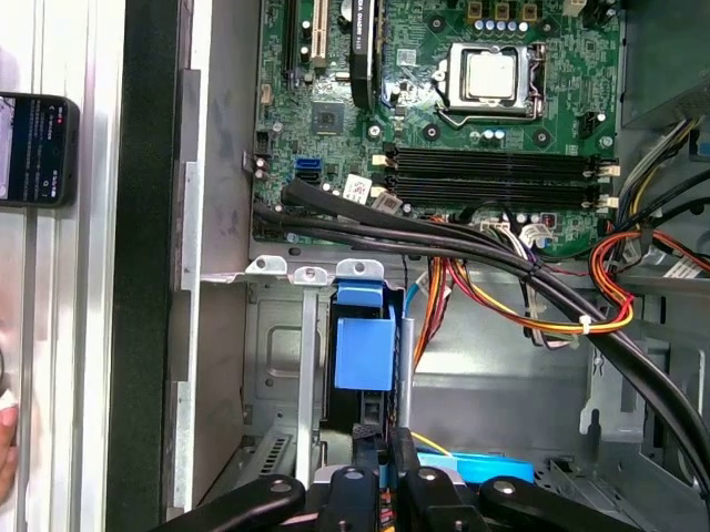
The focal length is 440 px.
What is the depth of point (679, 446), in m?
0.191
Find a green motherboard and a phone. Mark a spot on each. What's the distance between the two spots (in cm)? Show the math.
Green motherboard: pixel (308, 116), depth: about 30.0 cm
Phone: pixel (38, 122), depth: about 30.9 cm
Difference in the image plane: about 19.4 cm
Depth difference = 30.9 - 30.0 = 0.9 cm
Straight-line distance = sqrt(difference in the image plane^2 + depth difference^2) = sqrt(19.4^2 + 0.9^2) = 19.4 cm
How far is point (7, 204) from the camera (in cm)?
31.4
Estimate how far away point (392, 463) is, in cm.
13.4
